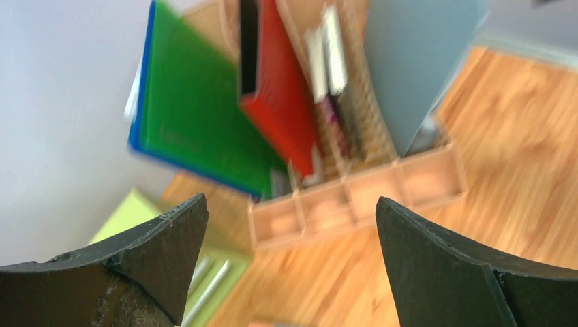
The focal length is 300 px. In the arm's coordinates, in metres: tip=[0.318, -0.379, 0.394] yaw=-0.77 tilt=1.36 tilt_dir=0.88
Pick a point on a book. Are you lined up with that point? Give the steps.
Book: at (275, 99)
Going straight down, the gripper lands at: (372, 274)
Gap right in the picture ≈ -0.056 m
Gap up in the picture ≈ 0.156 m
Picture right, in the arm's axes = (cos(yaw), sin(yaw)) = (cos(-0.77), sin(-0.77)) = (0.718, -0.696)
Picture up, in the arm's axes = (-sin(yaw), cos(yaw)) = (0.696, 0.718)
Move = gap right × picture right + gap up × picture up = -0.056 × (0.718, -0.696) + 0.156 × (0.696, 0.718) = (0.068, 0.151) m
Goal = tip + move = (0.318, -0.379) + (0.068, 0.151) = (0.386, -0.228) m
Distance to move = √(0.068² + 0.151²) = 0.166 m
Lined up (within 0.02 m)? 0.166 ≥ 0.02, so no
